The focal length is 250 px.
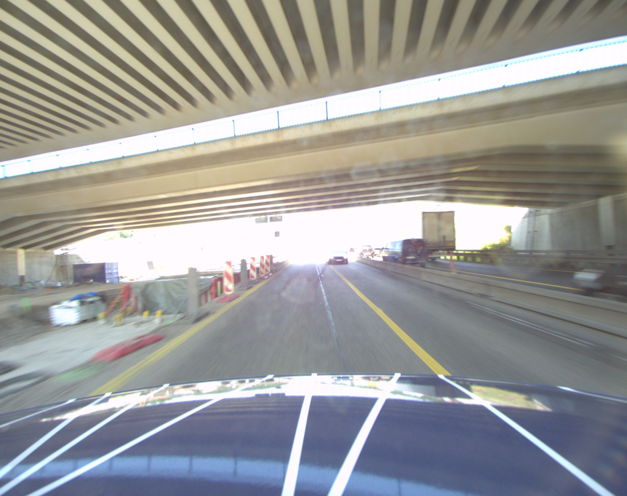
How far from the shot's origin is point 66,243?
92.3 feet

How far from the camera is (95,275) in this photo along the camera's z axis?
26.4m

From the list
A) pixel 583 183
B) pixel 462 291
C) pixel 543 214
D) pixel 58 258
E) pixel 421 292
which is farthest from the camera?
pixel 58 258

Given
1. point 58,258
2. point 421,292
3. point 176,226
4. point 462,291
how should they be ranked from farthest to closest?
point 58,258, point 176,226, point 421,292, point 462,291

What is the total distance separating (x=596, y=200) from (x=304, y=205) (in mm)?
18543

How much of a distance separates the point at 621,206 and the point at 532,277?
9286 mm

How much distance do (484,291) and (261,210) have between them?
55.9 feet

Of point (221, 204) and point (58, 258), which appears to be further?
point (58, 258)

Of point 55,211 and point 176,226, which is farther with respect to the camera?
point 176,226

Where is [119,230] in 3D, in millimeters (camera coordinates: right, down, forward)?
(-20527, -1830, 26152)

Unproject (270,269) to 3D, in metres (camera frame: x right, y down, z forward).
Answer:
(-2.86, 1.46, 16.56)

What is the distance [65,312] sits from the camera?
9.01 m

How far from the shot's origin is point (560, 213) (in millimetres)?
17076

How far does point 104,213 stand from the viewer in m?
17.7

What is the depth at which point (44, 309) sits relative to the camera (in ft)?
32.7

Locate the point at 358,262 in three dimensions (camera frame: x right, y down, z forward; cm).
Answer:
(428, 140, 2331)

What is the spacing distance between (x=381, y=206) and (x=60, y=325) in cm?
1975

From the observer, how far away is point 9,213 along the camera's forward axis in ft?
58.1

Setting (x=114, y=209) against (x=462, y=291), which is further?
(x=114, y=209)

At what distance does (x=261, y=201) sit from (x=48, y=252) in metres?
29.7

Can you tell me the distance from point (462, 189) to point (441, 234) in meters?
3.53

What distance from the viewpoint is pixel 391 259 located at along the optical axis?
1720 centimetres

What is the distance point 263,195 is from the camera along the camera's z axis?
50.2 feet
